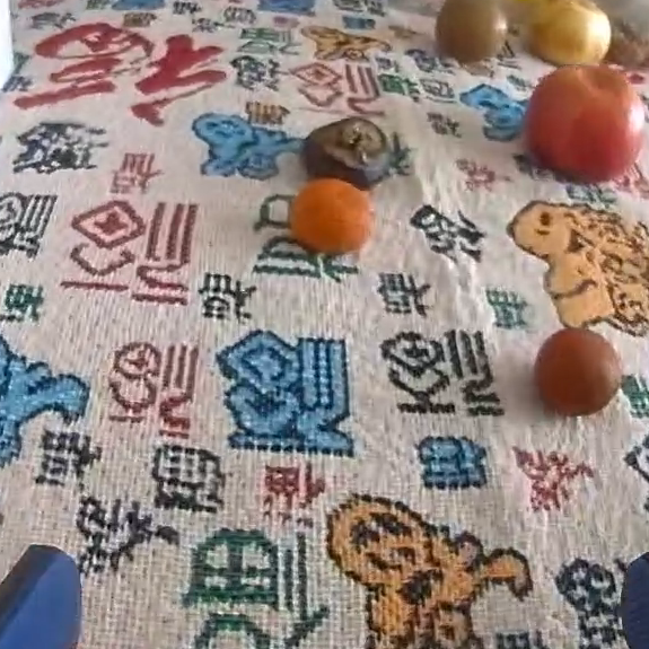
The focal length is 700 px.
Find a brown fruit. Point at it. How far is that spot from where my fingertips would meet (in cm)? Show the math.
Where the fingertips would meet: at (346, 542), depth ≈ 13.1 cm
Brown fruit: at (578, 369), depth ≈ 23.2 cm
Ahead = object depth - fingertip depth = 23.2 - 13.1 = 10.1 cm
Right of the fingertips ≈ 8.0 cm
Down from the fingertips ≈ -3.2 cm
Straight-line distance = sqrt(ahead^2 + right^2 + down^2) = sqrt(10.1^2 + 8.0^2 + (-3.2)^2) = 13.3 cm
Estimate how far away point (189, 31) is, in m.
0.407
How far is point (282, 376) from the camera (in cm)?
23.7
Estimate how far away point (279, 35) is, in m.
0.420
